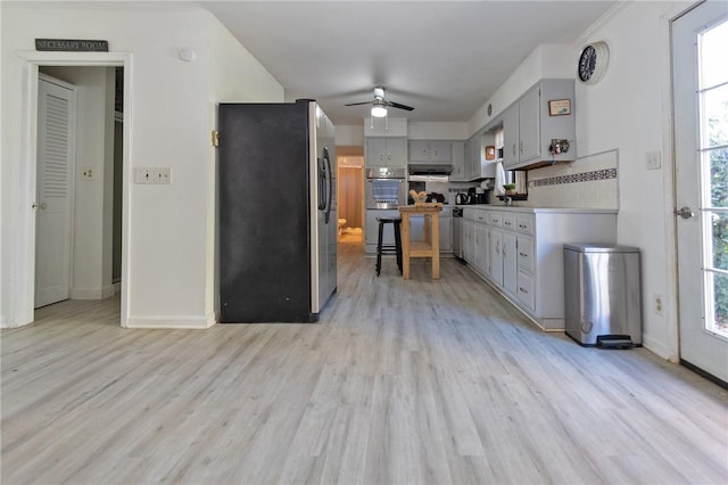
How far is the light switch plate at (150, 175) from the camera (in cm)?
290.4
